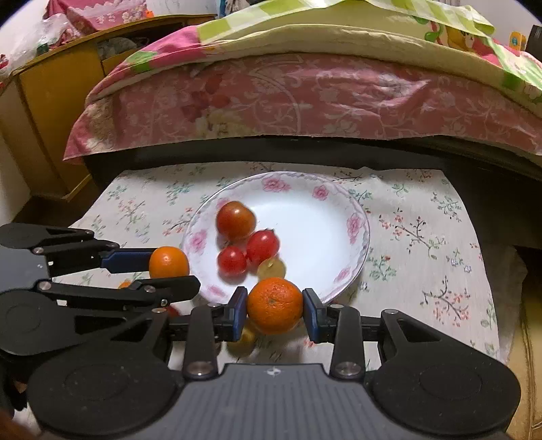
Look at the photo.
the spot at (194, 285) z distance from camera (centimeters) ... 17
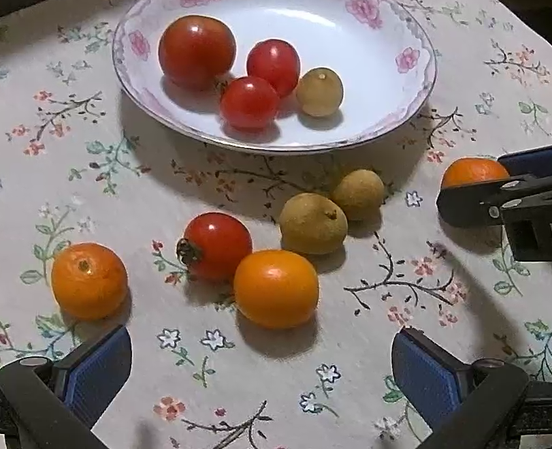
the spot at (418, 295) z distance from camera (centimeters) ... 22
